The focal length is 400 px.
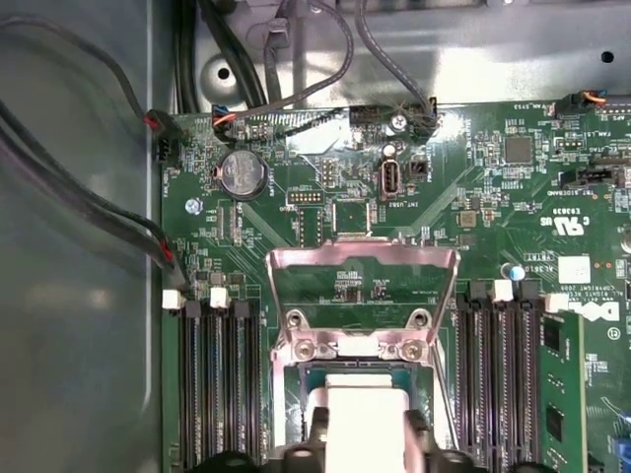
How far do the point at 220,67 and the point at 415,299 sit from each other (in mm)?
148

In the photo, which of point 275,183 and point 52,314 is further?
point 275,183

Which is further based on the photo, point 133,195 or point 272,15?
point 272,15

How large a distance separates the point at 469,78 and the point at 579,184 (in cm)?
6.9

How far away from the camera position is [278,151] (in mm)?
179

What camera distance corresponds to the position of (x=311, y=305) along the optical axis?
17.5cm

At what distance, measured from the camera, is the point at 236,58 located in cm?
19.4

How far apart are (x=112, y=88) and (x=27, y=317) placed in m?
0.091

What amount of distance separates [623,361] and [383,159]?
5.24 inches

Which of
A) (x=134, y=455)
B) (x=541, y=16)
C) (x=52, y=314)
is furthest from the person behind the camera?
(x=541, y=16)

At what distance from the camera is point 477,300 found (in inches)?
6.13

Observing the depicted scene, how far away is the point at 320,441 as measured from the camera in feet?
0.357

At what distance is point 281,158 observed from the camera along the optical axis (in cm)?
17.9

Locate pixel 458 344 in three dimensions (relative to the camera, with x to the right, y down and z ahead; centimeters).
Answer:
(6.2, 4.5, 16.8)

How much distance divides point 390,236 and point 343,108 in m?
0.061

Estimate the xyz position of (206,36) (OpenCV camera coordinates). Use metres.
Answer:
(-0.055, -0.104, 0.201)

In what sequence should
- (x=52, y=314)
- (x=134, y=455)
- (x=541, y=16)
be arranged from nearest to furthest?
(x=52, y=314) → (x=134, y=455) → (x=541, y=16)

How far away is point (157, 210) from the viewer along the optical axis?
0.595 feet

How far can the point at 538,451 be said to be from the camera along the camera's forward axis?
16.1 centimetres

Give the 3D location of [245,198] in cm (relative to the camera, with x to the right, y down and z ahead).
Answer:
(-3.1, -1.9, 17.7)

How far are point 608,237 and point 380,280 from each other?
0.325ft

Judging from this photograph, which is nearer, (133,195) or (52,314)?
(52,314)

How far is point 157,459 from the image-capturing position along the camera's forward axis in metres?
0.178
